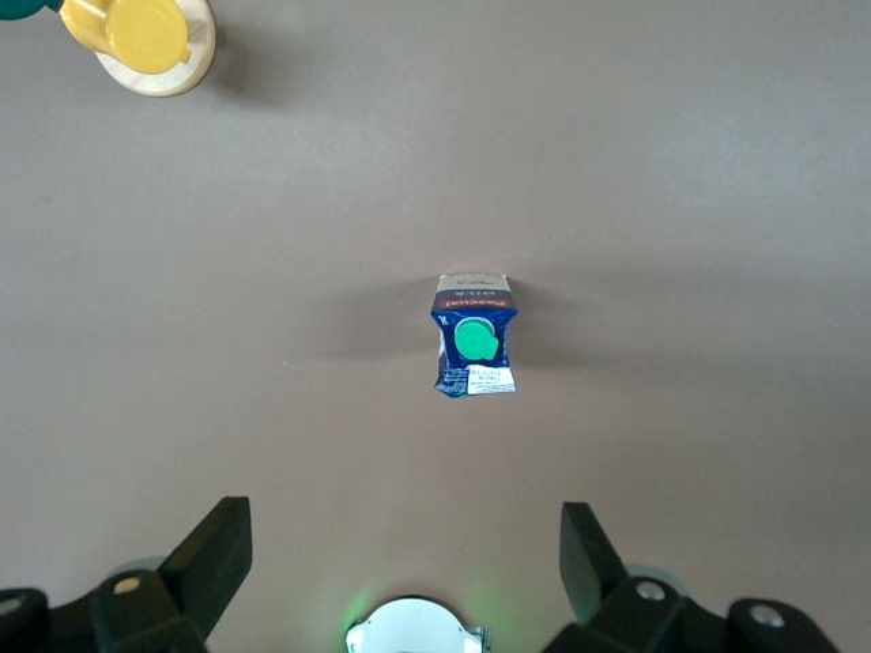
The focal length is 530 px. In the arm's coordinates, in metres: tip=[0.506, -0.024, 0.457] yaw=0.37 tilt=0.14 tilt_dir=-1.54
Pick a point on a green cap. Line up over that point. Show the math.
Green cap: pixel (477, 339)
Spot straight below the gripper: (442, 336)
Offset right in the picture ≈ 0.028 m
Offset up in the picture ≈ 0.000 m
Picture right, in the arm's axes = (cos(yaw), sin(yaw)) = (cos(0.37), sin(0.37)) = (0.932, 0.362)
Picture up, in the arm's axes = (-sin(yaw), cos(yaw)) = (-0.362, 0.932)
Move = offset right × picture right + offset up × picture up = 0.028 × (0.932, 0.362) + 0.000 × (-0.362, 0.932) = (0.026, 0.010) m
New position = tip + move = (0.506, -0.024) + (0.026, 0.010) = (0.532, -0.014) m
Distance to move = √(0.026² + 0.010²) = 0.028 m
Lined up already (within 0.02 m)? 0.028 ≥ 0.02, so no
